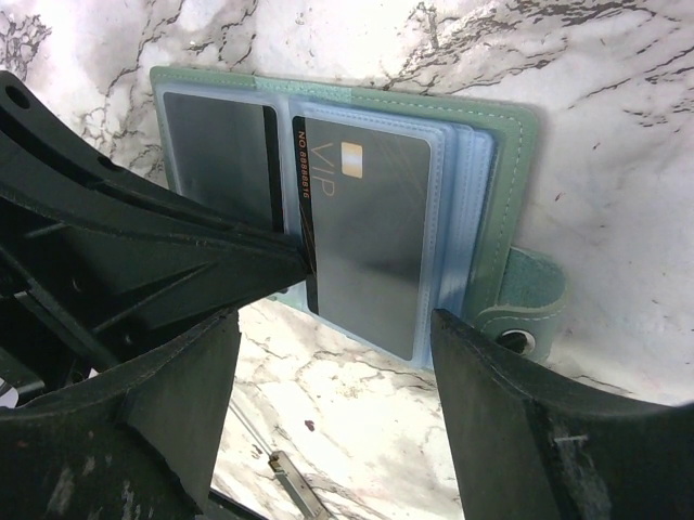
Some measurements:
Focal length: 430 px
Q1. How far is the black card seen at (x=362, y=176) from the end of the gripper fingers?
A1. about 2.0 inches

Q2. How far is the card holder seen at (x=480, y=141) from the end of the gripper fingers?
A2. about 2.9 inches

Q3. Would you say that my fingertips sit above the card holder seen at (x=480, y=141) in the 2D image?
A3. no

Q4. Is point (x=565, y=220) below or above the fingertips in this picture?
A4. above

